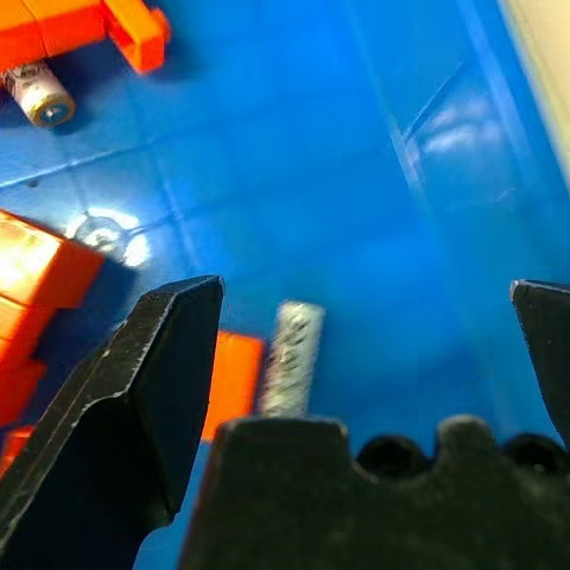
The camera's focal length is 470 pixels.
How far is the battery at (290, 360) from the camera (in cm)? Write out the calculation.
Physical span ~ 1.4 cm
Endpoints: (267, 356), (314, 365)
Apparent span = sqrt((314 - 267)**2 + (365 - 356)**2) = 48 px
Distance = focal length * physical span / apparent span = 470 * 1.4 / 48 = 13.7 cm
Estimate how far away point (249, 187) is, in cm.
14.7
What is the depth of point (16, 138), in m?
0.139
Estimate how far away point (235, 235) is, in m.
0.144
